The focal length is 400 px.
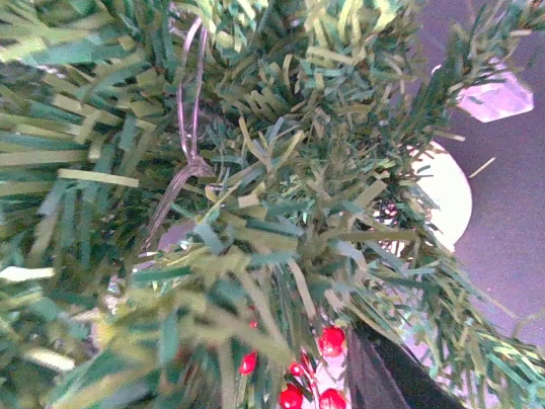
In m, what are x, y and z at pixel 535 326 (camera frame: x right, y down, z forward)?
(0.187, 0.087, 0.276)

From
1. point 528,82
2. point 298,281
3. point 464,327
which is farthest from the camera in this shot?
point 528,82

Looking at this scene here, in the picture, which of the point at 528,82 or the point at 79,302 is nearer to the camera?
the point at 79,302

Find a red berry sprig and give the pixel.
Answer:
(291,398)

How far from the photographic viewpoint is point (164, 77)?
0.089 meters

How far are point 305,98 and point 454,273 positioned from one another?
8.5cm

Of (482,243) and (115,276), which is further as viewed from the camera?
(482,243)

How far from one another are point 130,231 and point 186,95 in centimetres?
3.5

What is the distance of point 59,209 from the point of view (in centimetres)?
7.1

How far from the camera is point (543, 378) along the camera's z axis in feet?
0.359

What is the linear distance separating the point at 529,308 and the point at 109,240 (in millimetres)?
299

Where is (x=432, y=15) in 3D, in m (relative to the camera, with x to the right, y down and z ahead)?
(0.138, -0.163, 0.336)

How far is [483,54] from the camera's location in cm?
14.6

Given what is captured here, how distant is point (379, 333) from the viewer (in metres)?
0.079

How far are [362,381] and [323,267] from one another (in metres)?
0.026

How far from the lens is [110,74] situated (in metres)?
0.074

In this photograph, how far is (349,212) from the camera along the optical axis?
8.1 centimetres

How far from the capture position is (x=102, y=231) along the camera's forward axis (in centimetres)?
8.6
